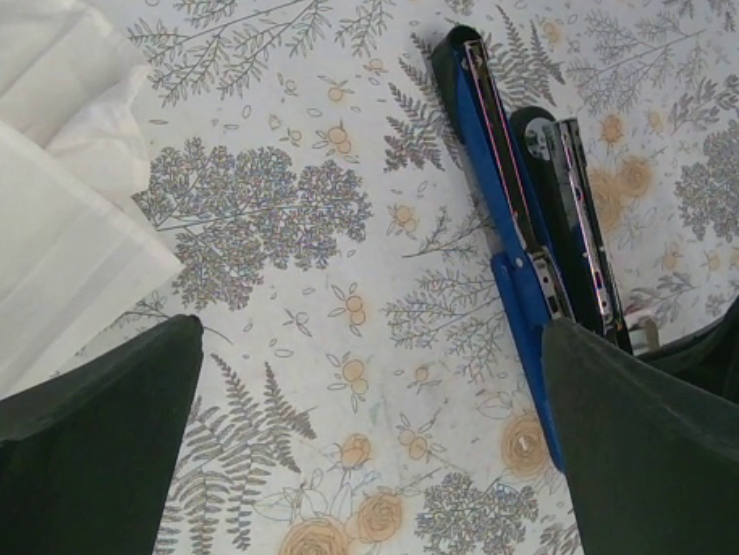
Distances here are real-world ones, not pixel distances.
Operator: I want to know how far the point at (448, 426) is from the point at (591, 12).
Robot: 30.8cm
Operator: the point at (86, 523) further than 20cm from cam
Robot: no
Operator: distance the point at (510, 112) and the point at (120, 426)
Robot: 35.3cm
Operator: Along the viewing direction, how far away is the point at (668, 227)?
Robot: 45.9cm
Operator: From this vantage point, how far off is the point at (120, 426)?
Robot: 10.8cm
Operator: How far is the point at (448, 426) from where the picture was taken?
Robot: 37.5cm
